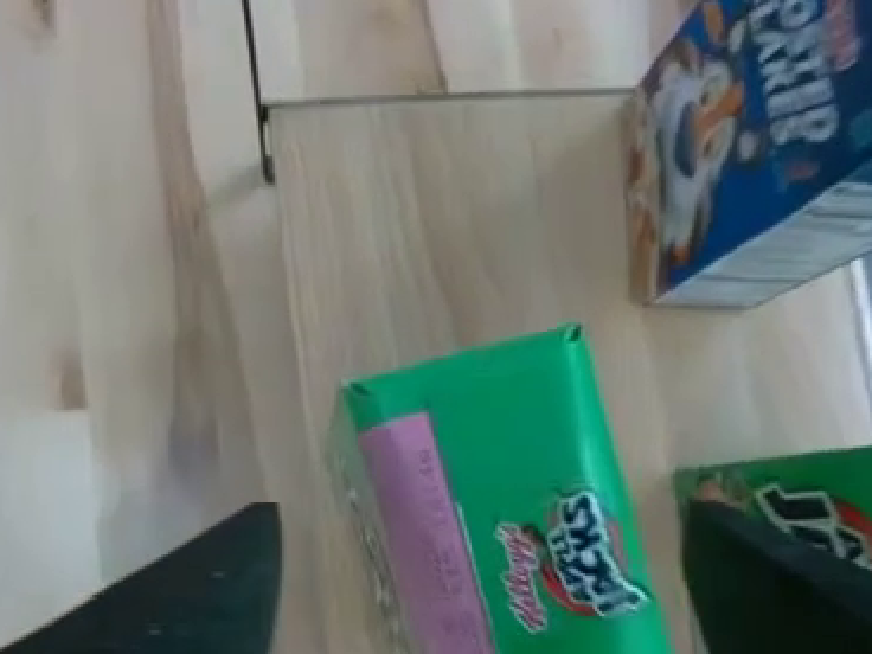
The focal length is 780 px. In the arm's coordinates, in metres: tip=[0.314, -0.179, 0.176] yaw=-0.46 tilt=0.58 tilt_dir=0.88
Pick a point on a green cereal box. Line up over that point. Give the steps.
Green cereal box: pixel (510, 576)
Spot straight below the gripper: (485, 551)
Error right in the picture: about 0.004 m
Error up in the picture: about -0.004 m
Picture right, in the arm's axes = (cos(yaw), sin(yaw)) = (cos(-0.46), sin(-0.46)) = (0.896, -0.444)
Picture up, in the arm's axes = (-sin(yaw), cos(yaw)) = (0.444, 0.896)
Move = error right * picture right + error up * picture up = 0.004 * (0.896, -0.444) + (-0.004) * (0.444, 0.896) = (0.002, -0.005) m
Target = tip + move = (0.314, -0.179) + (0.002, -0.005) = (0.316, -0.184) m
Distance to move = sqrt(0.002^2 + (-0.005)^2) = 0.005 m
Lined up before the move (within 0.02 m)? 0.005 < 0.02, so yes
